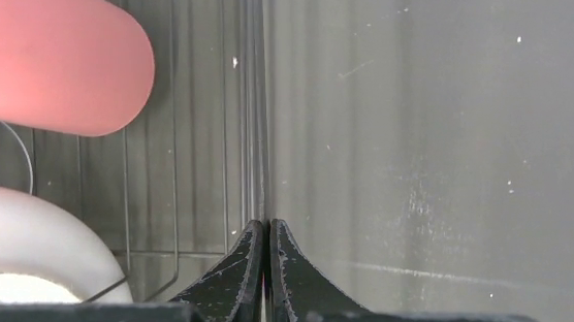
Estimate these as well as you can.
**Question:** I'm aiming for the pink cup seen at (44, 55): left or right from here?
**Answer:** Left.

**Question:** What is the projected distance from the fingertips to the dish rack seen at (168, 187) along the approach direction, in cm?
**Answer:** 8.1 cm.

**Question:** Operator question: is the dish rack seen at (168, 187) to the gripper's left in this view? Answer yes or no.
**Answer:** Yes.

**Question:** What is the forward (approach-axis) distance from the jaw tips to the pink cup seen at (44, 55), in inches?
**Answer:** 2.3 in.

